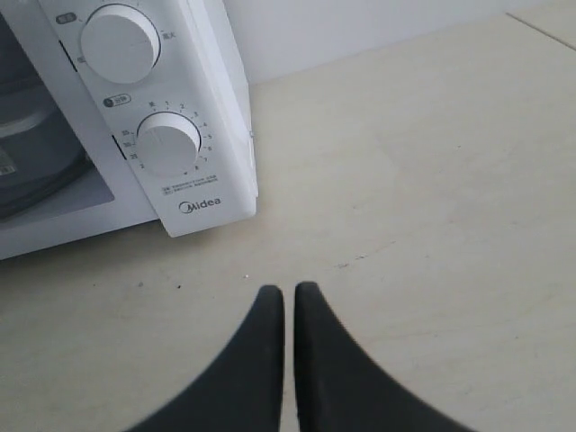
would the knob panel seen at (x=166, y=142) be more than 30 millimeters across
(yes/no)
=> yes
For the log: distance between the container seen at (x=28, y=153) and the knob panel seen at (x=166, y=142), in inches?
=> Roughly 7.9 inches.
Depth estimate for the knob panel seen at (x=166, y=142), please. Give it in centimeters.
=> About 31.8 centimeters.
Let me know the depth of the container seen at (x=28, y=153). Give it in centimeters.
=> It's roughly 43.4 centimeters from the lens.
